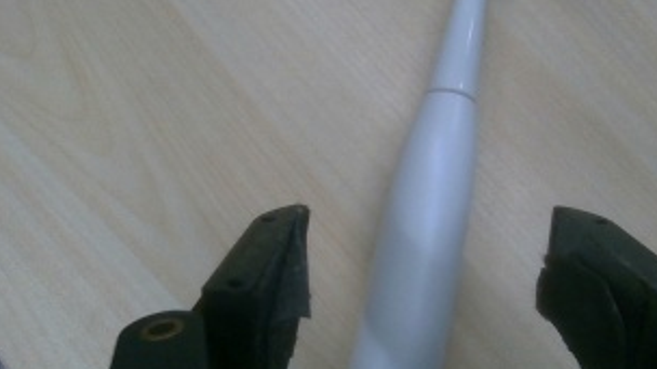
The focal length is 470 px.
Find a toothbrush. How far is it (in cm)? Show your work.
Pixel: (398, 352)
Edge pixels: (390, 203), (466, 218)
Span in the image = √((466 - 390)² + (218 - 203)²) = 77 px
Physical span ≈ 2.2 cm
Distance from the camera = focal length × physical span / span in the image = 470 × 2.2 / 77 = 13.4 cm
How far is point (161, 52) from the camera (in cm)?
16.0
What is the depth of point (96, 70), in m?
0.159
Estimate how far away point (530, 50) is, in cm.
16.1
